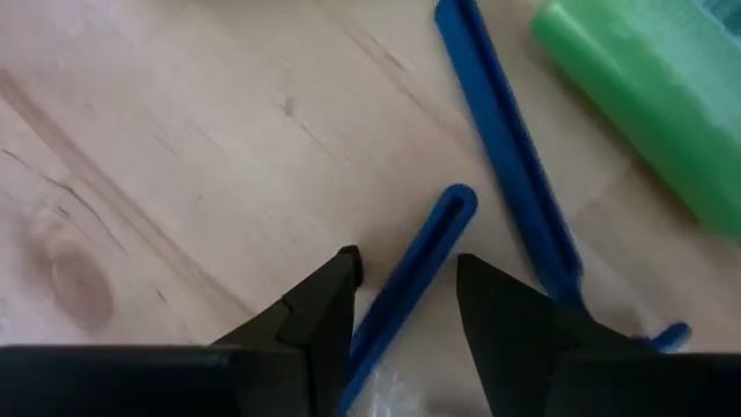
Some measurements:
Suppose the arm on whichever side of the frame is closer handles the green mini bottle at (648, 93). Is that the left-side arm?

no

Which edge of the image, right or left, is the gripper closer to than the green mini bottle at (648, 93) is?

left

